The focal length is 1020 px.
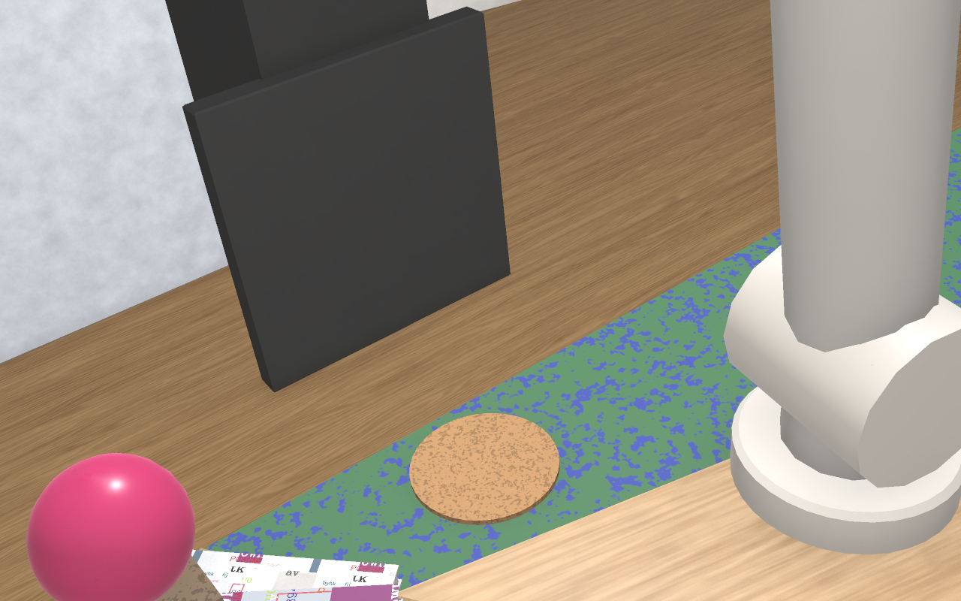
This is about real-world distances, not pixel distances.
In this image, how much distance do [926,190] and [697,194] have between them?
2195 mm

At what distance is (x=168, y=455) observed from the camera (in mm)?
2021

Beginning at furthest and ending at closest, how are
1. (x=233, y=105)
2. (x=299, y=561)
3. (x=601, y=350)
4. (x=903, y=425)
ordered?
1. (x=233, y=105)
2. (x=601, y=350)
3. (x=299, y=561)
4. (x=903, y=425)

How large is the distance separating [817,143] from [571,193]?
2246 mm

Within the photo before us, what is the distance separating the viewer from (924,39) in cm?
43.1

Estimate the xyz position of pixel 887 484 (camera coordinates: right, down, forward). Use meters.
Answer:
(0.226, 0.102, 0.565)

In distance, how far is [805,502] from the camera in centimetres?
58.6

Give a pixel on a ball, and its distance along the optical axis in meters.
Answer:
(111,531), 0.396 meters

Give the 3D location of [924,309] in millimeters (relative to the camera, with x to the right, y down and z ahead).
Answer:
(230, 4, 528)

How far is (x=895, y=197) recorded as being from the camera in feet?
1.56

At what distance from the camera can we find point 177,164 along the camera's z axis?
2.38m

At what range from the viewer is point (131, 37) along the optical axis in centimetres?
219.6

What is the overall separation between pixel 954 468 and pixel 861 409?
0.11 m

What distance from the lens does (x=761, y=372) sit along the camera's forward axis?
0.60 metres

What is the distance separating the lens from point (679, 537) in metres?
0.62

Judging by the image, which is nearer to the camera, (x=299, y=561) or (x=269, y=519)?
(x=299, y=561)

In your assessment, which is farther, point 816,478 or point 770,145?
point 770,145

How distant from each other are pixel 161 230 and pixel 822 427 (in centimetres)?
211.2
